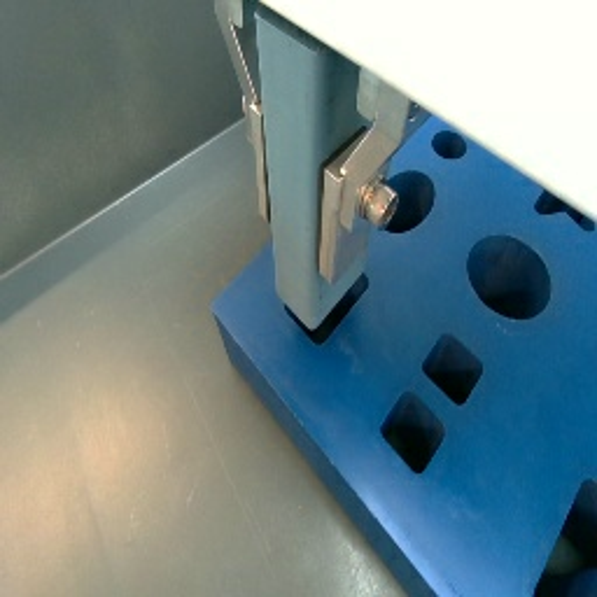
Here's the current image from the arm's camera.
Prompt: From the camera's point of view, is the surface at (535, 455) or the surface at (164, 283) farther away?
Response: the surface at (164, 283)

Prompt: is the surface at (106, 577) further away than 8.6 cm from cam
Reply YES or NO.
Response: YES

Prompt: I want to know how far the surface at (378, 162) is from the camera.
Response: 10.9 cm

